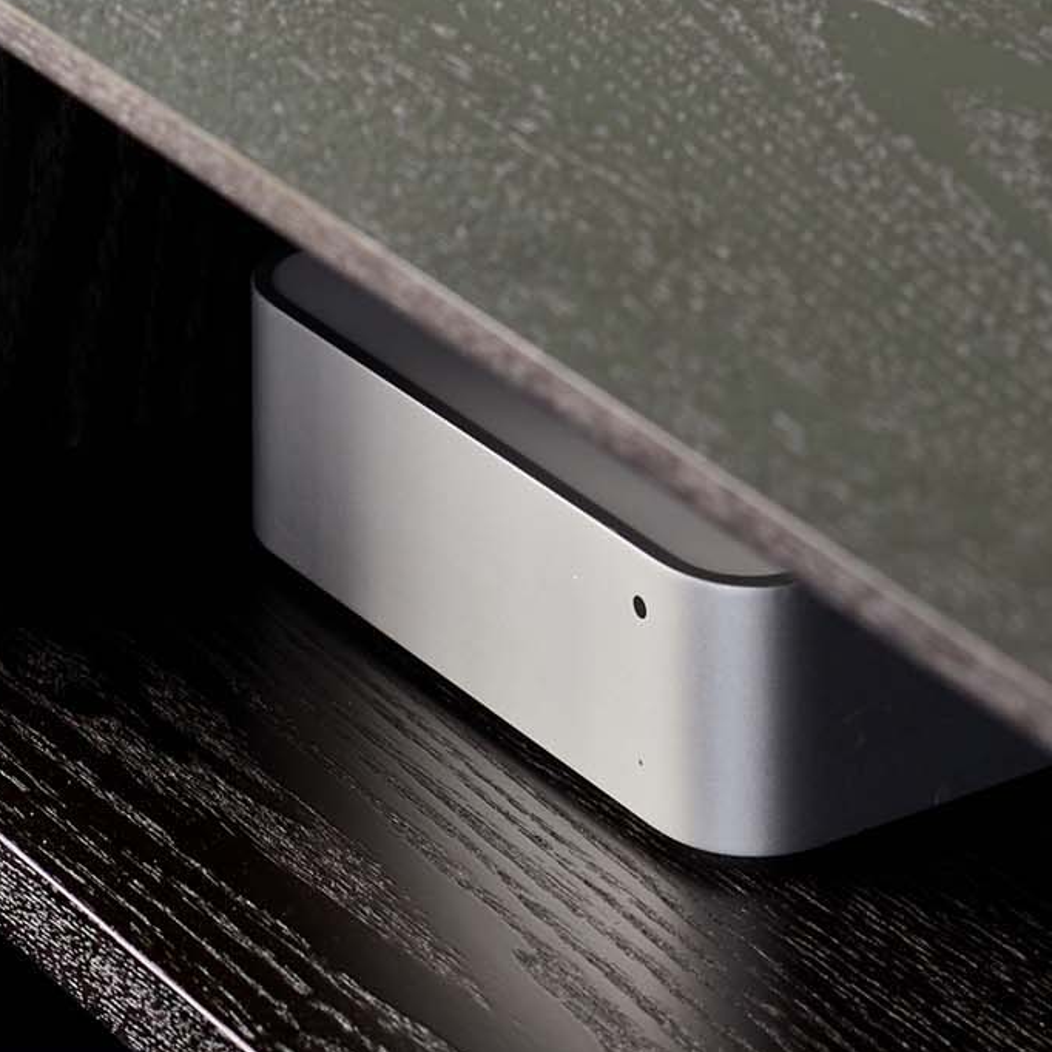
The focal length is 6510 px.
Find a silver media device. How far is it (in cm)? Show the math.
Pixel: (585, 590)
Opposite edges: (258, 374), (932, 804)
Span in pixels = sqrt((932 - 258)**2 + (804 - 374)**2) = 799 px
Real span ~ 14.3 cm
Distance from the camera = focal length * real span / span in pixels = 6510 * 14.3 / 799 = 116.5 cm
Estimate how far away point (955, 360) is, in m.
0.933
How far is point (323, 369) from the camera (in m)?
1.214
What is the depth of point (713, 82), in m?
1.000
